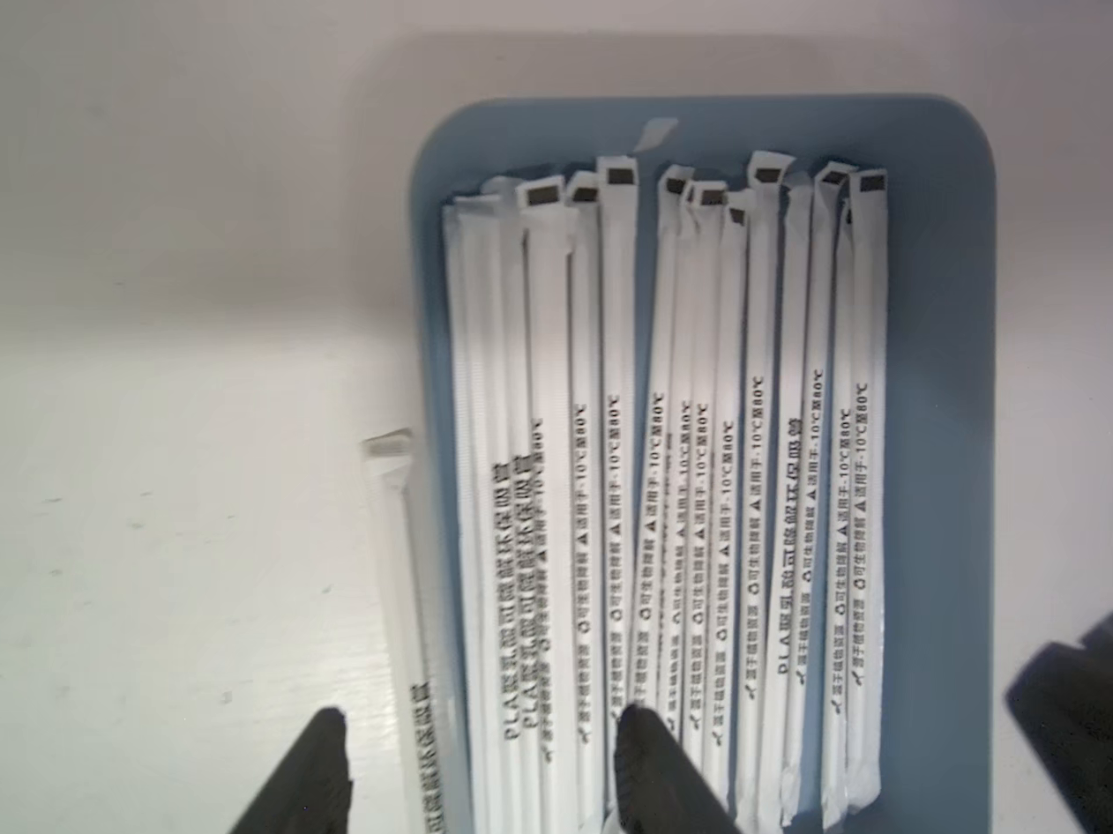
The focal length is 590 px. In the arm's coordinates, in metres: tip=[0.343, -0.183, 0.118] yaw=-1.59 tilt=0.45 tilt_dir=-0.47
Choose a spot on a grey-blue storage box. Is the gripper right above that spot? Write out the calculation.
Grey-blue storage box: pixel (945, 430)
Going straight down, the gripper lands at: (433, 539)
Offset right in the picture ≈ 0.189 m
Offset up in the picture ≈ 0.032 m
Picture right, in the arm's axes = (cos(yaw), sin(yaw)) = (cos(-1.59), sin(-1.59)) = (-0.019, -1.000)
Picture up, in the arm's axes = (-sin(yaw), cos(yaw)) = (1.000, -0.019)
Move = offset right × picture right + offset up × picture up = 0.189 × (-0.019, -1.000) + 0.032 × (1.000, -0.019) = (0.028, -0.190) m
Goal = tip + move = (0.343, -0.183) + (0.028, -0.190) = (0.371, -0.373) m
Distance to move = √(0.028² + (-0.190)²) = 0.192 m
Lined up (within 0.02 m)? 0.192 ≥ 0.02, so no
